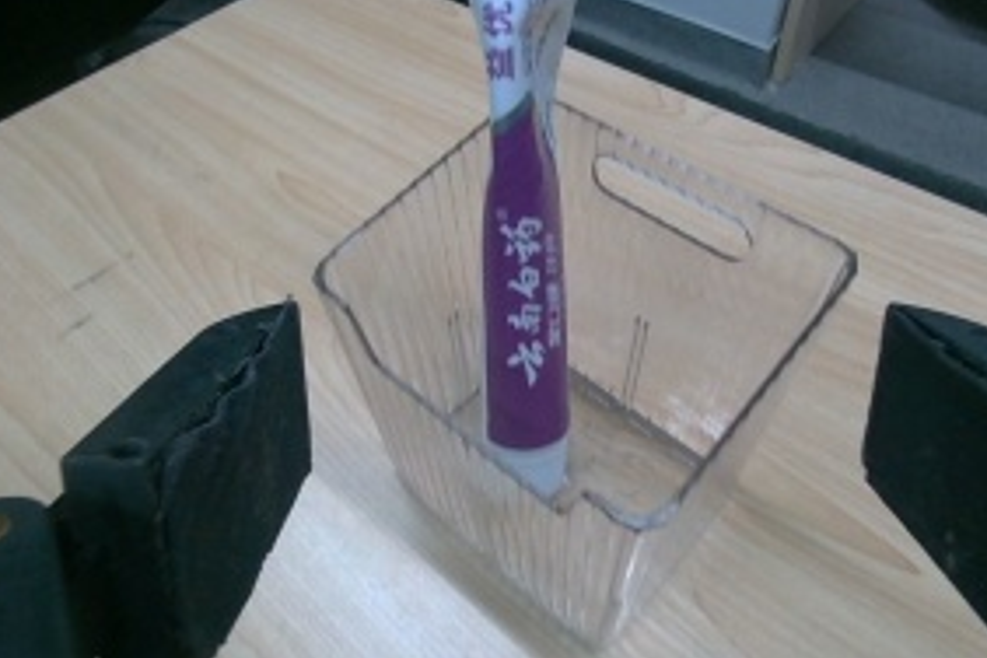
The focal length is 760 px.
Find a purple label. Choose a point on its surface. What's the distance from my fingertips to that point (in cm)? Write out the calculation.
Where the fingertips would meet: pixel (583, 341), depth ≈ 11.2 cm
Purple label: pixel (523, 201), depth ≈ 20.5 cm
Forward = object depth - fingertip depth = 20.5 - 11.2 = 9.3 cm
Right of the fingertips ≈ -0.9 cm
Down from the fingertips ≈ -3.2 cm
Distance = sqrt(forward^2 + right^2 + down^2) = sqrt(9.3^2 + (-0.9)^2 + (-3.2)^2) = 9.9 cm
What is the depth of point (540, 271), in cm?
21.6
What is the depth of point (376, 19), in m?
0.49
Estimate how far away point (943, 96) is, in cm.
141.4
